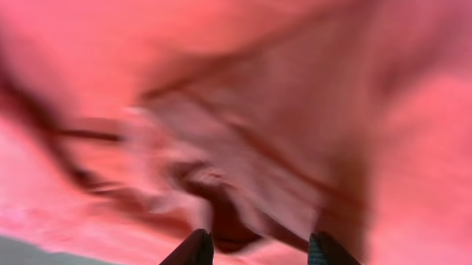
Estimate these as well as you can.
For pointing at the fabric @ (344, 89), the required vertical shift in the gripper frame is up.
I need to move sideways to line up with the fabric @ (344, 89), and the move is 3.5 centimetres right.
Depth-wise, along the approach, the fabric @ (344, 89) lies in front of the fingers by 5.1 centimetres.
